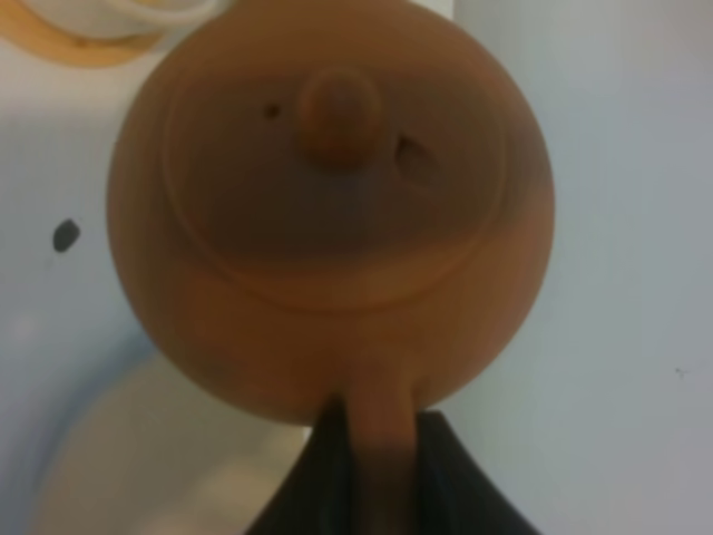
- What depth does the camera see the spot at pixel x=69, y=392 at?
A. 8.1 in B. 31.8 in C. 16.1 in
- A.
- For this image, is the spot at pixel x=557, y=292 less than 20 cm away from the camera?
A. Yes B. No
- B.
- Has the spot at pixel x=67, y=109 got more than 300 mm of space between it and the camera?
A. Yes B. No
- B.
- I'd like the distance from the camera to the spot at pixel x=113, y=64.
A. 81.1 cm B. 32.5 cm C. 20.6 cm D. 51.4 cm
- C.
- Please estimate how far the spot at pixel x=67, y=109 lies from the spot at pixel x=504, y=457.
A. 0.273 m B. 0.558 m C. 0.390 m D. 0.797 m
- A.
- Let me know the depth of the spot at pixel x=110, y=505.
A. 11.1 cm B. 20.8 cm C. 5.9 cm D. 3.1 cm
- B.
